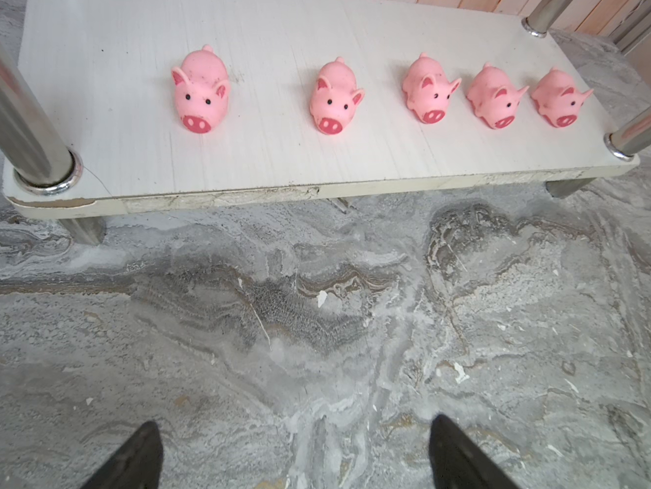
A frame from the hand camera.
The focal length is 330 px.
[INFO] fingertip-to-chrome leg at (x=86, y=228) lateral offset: Left by 0.13 metres.
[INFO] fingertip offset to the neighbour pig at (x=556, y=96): Right by 0.22 metres, up by 0.07 metres and forward by 0.24 metres.
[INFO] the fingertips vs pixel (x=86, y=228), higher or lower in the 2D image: Lower.
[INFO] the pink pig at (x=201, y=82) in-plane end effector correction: Left by 0.05 metres and up by 0.08 metres.
